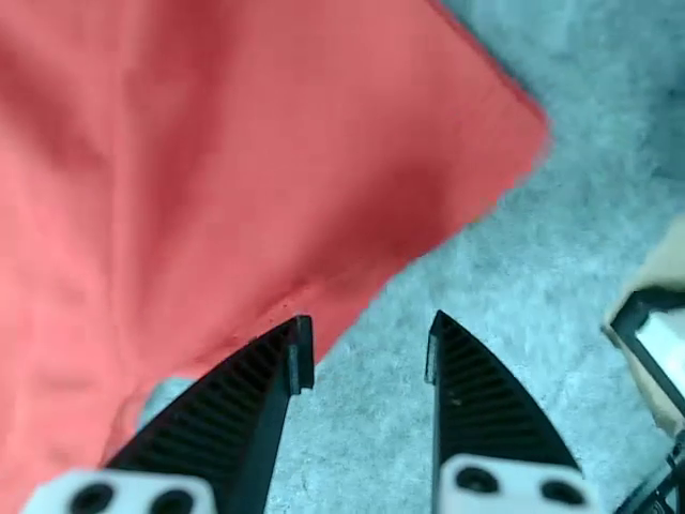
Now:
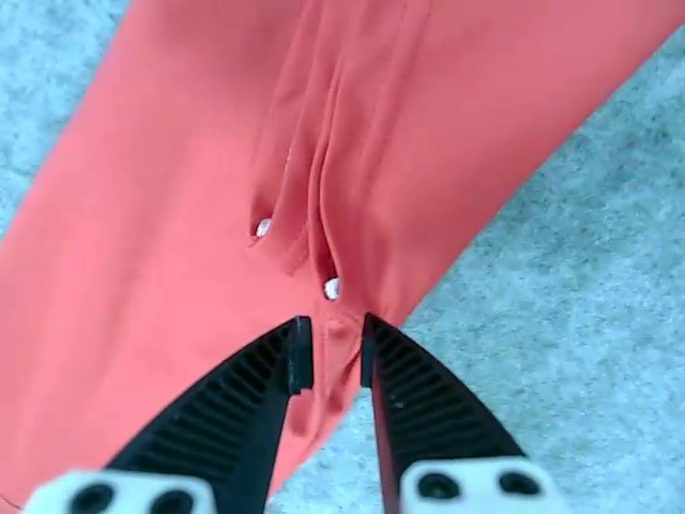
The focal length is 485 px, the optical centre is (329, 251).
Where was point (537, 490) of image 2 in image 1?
on the gripper
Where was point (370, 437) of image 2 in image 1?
hidden
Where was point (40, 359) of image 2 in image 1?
out of view
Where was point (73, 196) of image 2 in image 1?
out of view
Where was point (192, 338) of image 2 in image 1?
out of view
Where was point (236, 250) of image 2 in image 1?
out of view
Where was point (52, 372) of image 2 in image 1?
out of view
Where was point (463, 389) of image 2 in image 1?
on the gripper
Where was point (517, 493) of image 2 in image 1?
on the gripper
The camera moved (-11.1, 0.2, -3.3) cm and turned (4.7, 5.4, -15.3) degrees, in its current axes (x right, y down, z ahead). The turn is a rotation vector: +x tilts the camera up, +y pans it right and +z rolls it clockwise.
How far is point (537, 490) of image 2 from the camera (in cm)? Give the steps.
In image 1: it moves with the camera, so can't triangulate
Depth by eye ≈ 7.2 cm
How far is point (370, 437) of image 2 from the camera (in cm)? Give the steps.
In image 1: hidden, so can't triangulate
Depth by eye ≈ 20.4 cm
